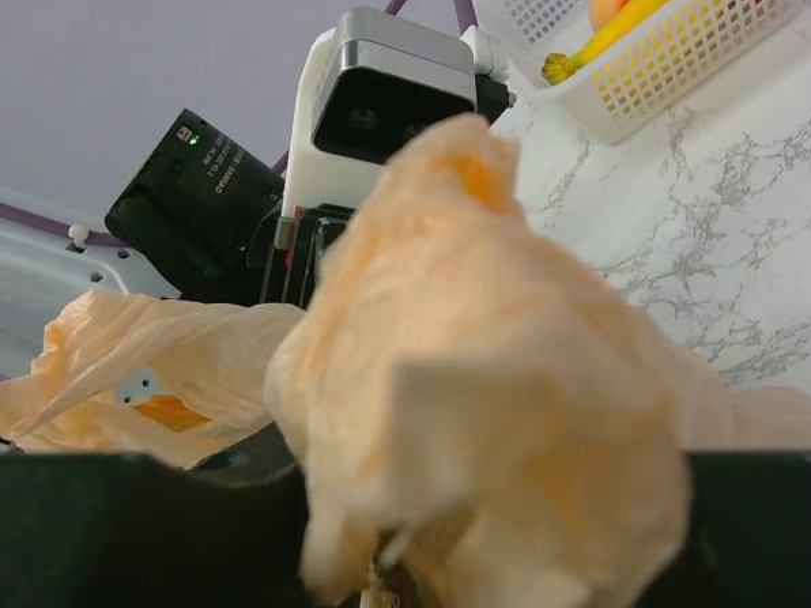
> Depth to the plastic bag at x=207, y=352, please.
13 cm
> Lateral offset, tool tip to the plastic bag at x=207, y=352?
left 5 cm
